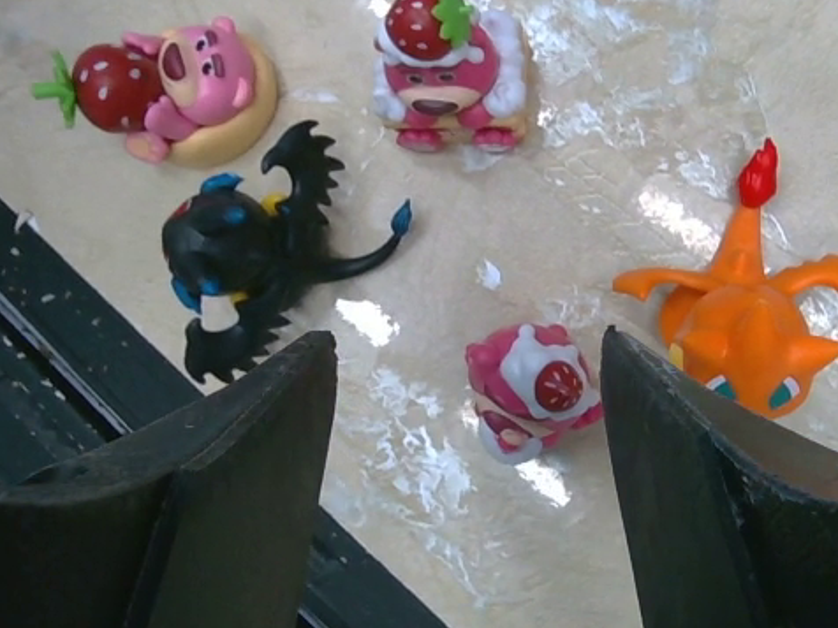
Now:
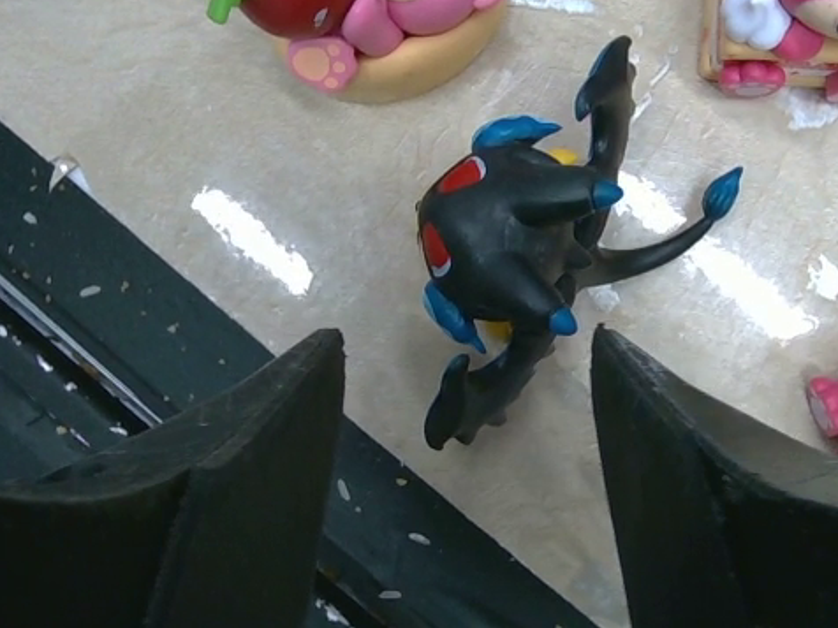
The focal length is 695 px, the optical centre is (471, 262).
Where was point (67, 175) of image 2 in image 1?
[26, 221]
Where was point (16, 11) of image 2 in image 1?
[3, 122]
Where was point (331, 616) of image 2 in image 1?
hidden
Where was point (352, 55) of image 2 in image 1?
[162, 140]
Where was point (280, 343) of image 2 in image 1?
[145, 327]
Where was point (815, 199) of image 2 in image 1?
[481, 220]
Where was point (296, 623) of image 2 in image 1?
on the gripper
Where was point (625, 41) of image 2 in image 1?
[309, 123]
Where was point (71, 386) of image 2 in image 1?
[21, 355]
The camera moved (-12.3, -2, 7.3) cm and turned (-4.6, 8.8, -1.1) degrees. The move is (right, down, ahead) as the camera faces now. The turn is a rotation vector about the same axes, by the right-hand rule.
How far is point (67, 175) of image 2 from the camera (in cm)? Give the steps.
Match in image 1: (26, 221)
Lens distortion: small
Corrected for the turn = (26, 221) rotated by (4.6, -8.8, 1.1) degrees = (-146, 145)
Parallax in x = -146 - 67 = -213 px
Pixels from centre = -146 - 471 = -617 px
Depth = (focal length × move right - pixels from centre × move ahead) / parallax = (695 × (-12.3) - (-617) × 7.3) / (-213) = (-8548.5 - (-4504.1)) / (-213) = -4044.4 / (-213) = 19.0 cm
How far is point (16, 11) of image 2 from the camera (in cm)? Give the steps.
Match in image 1: (3, 122)
Lens distortion: small
Corrected for the turn = (3, 122) rotated by (4.6, -8.8, 1.1) degrees = (-181, 29)
Parallax in x = -181 - 16 = -197 px
Pixels from centre = -181 - 471 = -652 px
Depth = (focal length × move right - pixels from centre × move ahead) / parallax = (695 × (-12.3) - (-652) × 7.3) / (-197) = (-8548.5 - (-4759.6)) / (-197) = -3788.9 / (-197) = 19.2 cm
